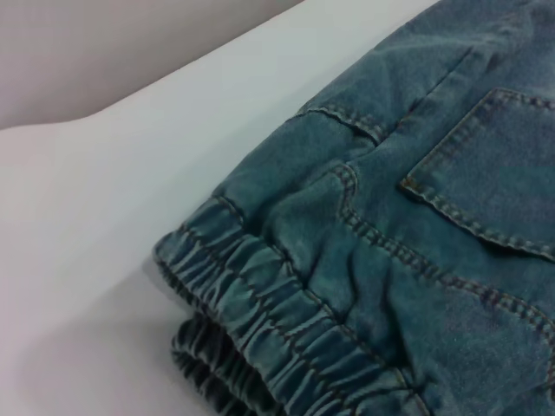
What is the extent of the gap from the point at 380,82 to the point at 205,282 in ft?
0.498

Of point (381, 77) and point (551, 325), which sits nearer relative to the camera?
point (551, 325)

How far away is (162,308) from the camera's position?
0.812 feet

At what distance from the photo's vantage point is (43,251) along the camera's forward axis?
26.2 cm

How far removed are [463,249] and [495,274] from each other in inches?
0.73

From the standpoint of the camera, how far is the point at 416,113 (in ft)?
0.925

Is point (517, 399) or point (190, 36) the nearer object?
point (517, 399)

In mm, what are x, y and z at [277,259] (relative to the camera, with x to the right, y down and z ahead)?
(2, 20, 216)

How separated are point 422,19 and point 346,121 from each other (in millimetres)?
131

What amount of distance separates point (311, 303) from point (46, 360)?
0.390ft

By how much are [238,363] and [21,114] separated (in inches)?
8.04

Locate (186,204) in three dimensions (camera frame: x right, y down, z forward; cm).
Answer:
(-4.5, -0.4, 28.2)

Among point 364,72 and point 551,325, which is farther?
point 364,72

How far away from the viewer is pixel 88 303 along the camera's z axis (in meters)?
0.247

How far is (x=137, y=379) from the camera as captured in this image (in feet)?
0.751

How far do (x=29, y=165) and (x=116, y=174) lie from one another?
47mm

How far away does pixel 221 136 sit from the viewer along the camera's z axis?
1.016ft

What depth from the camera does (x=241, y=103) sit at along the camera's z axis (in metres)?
0.325

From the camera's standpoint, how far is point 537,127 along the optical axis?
0.310m

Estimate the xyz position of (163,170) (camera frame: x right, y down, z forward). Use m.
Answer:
(-0.060, -0.023, 0.294)

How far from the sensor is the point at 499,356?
202 mm
